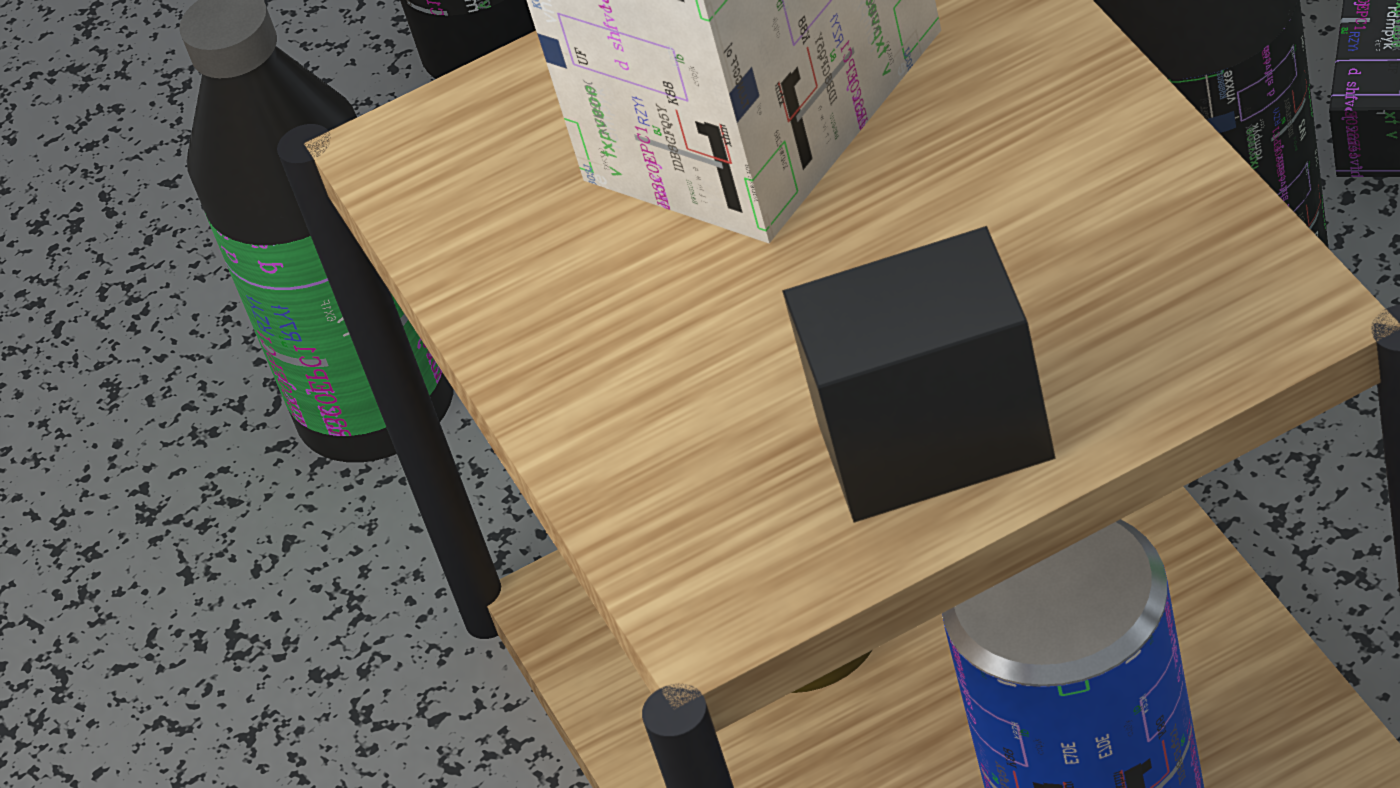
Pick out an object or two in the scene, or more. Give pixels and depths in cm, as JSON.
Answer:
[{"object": "bottle", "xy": [275, 230], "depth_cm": 129.3}]

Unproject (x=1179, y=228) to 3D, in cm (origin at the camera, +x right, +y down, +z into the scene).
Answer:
(13.3, -4.6, 105.1)

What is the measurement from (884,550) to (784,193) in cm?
13.0

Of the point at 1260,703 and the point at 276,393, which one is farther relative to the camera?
the point at 276,393

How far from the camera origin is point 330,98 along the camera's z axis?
1.294 metres

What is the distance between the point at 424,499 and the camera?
1.259 meters

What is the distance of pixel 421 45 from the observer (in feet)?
4.933

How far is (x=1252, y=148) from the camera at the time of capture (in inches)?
48.76

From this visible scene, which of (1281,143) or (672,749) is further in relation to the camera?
(1281,143)

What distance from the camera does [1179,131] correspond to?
107.7 centimetres

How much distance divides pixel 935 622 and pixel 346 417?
9.49 inches

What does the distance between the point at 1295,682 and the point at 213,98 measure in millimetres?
407

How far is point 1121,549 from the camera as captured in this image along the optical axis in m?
1.102

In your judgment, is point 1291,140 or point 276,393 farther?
point 276,393

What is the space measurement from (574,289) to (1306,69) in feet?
0.979

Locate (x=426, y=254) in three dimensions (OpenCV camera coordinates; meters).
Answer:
(-0.080, -0.041, 1.106)

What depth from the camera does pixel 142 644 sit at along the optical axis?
1.343 m

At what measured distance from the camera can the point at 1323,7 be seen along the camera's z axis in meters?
1.439
